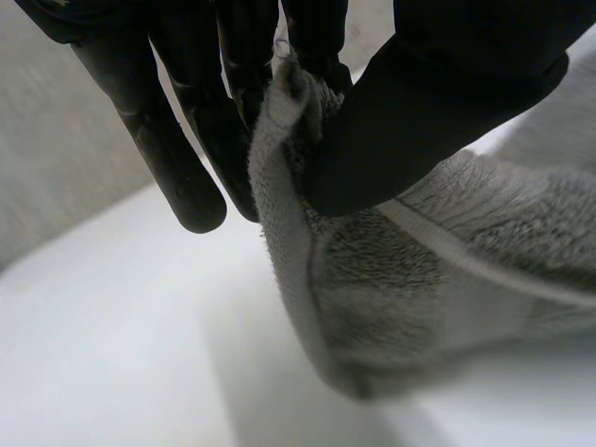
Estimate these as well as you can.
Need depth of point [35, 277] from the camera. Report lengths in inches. Around 21.0 inches.
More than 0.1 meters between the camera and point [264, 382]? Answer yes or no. Yes.
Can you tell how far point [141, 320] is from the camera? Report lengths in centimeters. Around 34.9 centimeters.
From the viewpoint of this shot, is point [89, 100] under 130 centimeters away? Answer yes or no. Yes.
